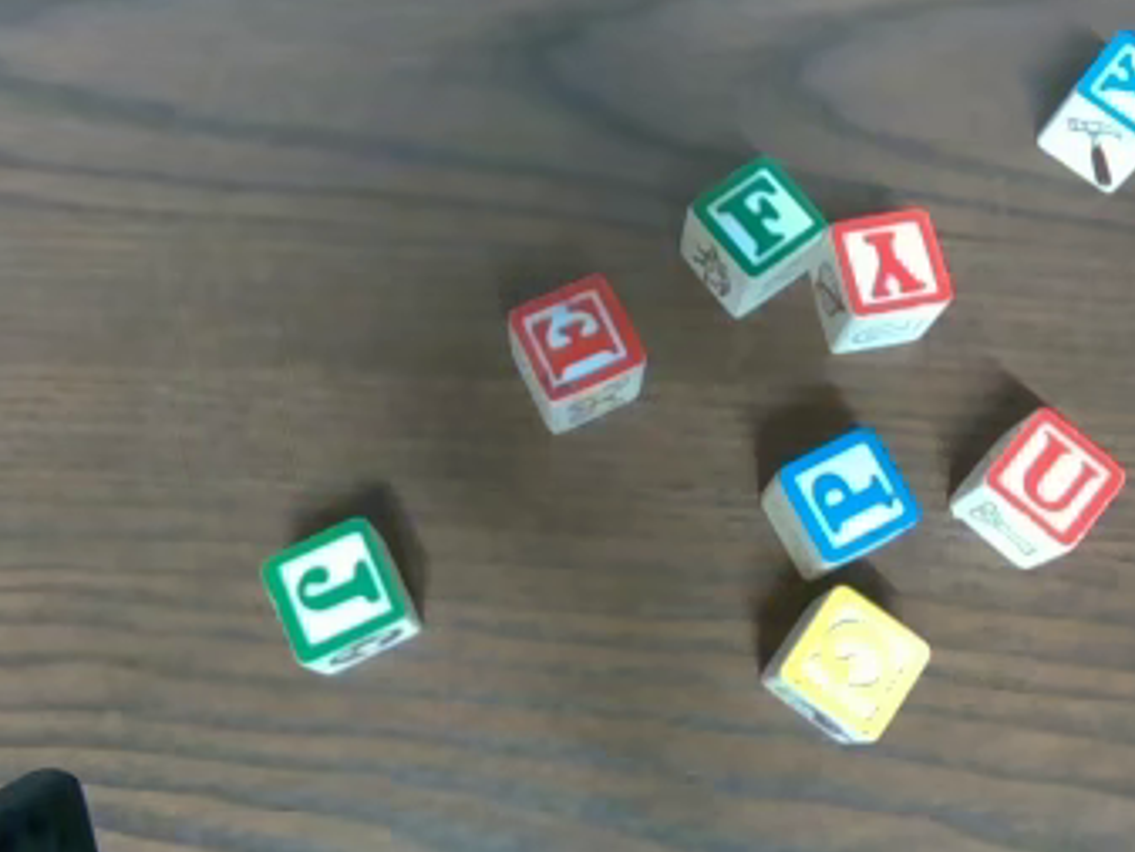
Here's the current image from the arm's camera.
(1) To push the green-edged cube at x=331, y=580 away from the yellow cube at x=843, y=671, which side of the green-edged cube at x=331, y=580 does my hand go on, right or left, from the camera's view?
Solution: right
(2) In the image, which direction should the yellow cube at x=843, y=671 be nudged to increase its distance from the green-edged cube at x=331, y=580, left or right?
Solution: right
